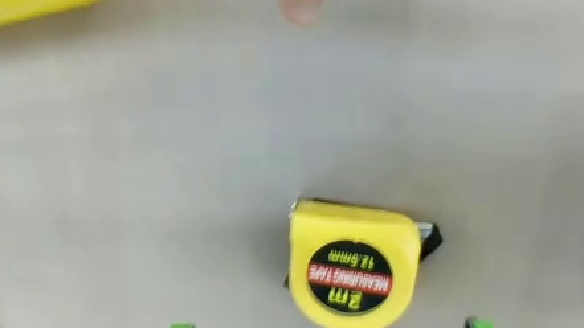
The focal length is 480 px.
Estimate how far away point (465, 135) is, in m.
0.214
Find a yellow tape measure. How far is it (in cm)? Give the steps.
Position in the image: (355, 257)
Endpoints: (291, 260), (417, 278)
Apparent span = √((417 − 291)² + (278 − 260)²) = 127 px
True span ≈ 5.7 cm
Depth = focal length × true span / apparent span = 480 × 5.7 / 127 = 21.5 cm
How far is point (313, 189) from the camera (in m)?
0.229
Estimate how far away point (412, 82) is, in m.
0.212
